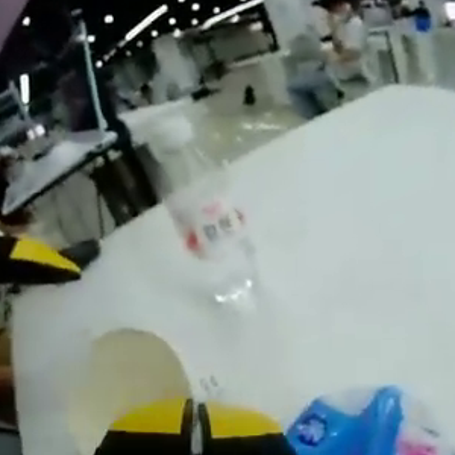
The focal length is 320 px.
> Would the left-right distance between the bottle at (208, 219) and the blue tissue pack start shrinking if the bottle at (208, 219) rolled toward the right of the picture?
Yes
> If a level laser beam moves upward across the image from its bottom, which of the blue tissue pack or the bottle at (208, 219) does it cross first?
The blue tissue pack
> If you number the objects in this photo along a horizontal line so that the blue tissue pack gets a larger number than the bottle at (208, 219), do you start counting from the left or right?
Left
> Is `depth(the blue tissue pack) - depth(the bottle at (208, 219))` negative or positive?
Negative
